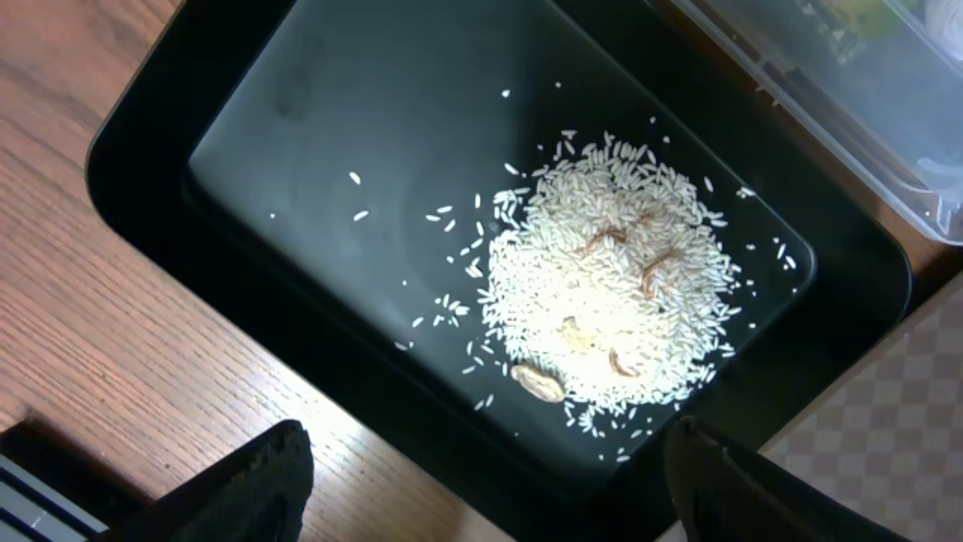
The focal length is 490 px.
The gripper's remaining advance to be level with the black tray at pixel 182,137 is 14.0 cm.
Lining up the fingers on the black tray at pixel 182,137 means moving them 12.9 cm left and 3.3 cm up.
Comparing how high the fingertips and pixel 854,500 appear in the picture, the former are higher.
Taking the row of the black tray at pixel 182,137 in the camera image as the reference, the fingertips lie below it.
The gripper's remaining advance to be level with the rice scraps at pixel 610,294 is 11.7 cm.
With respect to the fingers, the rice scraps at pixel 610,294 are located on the right.
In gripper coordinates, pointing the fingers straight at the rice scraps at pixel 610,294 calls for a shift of 5.5 cm right and 3.1 cm down.
